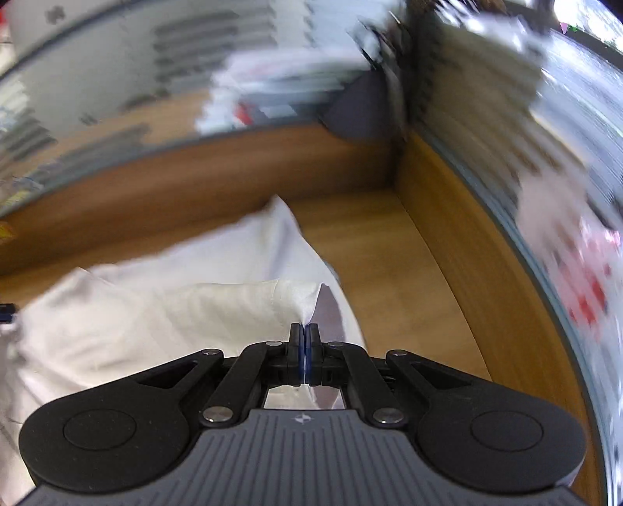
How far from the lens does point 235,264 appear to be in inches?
13.34

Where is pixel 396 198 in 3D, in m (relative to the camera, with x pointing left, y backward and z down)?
(-0.124, -0.418, -0.098)

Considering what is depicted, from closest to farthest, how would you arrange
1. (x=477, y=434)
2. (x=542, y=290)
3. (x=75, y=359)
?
(x=477, y=434) < (x=542, y=290) < (x=75, y=359)

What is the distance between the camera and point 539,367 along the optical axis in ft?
0.710

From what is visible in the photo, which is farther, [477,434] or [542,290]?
[542,290]

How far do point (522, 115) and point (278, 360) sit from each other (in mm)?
275

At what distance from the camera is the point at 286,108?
34.3cm

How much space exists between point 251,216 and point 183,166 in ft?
0.385

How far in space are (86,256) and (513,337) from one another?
0.571 meters

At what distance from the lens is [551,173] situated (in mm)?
176

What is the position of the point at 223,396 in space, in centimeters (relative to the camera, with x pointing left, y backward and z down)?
(2.2, -6.3, 3.2)

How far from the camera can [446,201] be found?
31.9 centimetres

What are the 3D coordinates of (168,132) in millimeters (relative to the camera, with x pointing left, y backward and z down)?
(187, -314, -170)

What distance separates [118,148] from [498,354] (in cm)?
52.2

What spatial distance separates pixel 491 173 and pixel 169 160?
1.241ft

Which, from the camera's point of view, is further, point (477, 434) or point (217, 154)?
point (217, 154)

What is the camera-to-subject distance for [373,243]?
1.197 feet

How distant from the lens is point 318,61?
0.309 meters

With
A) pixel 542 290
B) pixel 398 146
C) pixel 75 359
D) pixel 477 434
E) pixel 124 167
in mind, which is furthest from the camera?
pixel 398 146

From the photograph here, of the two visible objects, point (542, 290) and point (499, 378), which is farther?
point (499, 378)

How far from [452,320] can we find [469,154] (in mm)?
187

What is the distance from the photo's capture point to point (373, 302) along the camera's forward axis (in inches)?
12.32

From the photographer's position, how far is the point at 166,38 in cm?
23.1
